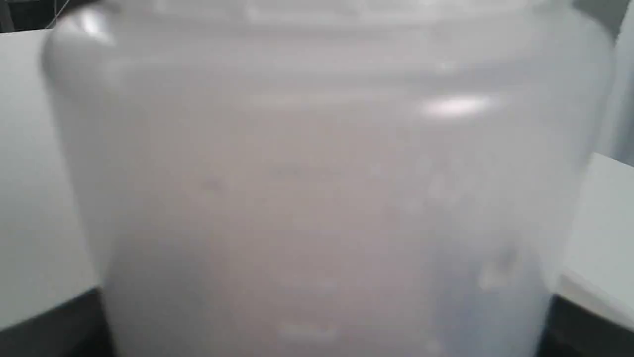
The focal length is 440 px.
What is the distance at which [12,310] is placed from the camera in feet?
0.633

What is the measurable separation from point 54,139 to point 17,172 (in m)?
0.052

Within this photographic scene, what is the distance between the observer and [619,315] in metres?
0.222

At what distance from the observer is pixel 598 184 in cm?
35.3

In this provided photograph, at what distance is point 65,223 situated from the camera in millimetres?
251

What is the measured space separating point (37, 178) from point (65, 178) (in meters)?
0.017

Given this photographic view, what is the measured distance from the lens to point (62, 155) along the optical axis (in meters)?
0.319

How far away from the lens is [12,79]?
45.0 cm

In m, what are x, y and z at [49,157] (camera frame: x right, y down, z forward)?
(-0.190, -0.007, 0.315)

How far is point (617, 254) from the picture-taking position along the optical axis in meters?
0.270

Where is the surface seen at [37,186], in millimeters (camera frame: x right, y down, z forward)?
(-177, 12, 282)

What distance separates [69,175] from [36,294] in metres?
0.117

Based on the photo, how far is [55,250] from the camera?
0.754 ft

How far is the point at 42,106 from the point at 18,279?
23.6 centimetres

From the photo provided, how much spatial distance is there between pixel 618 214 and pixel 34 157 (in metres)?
0.412

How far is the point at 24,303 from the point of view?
19.7cm

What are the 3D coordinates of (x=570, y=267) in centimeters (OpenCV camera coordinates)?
(14.5, 5.7, 25.6)
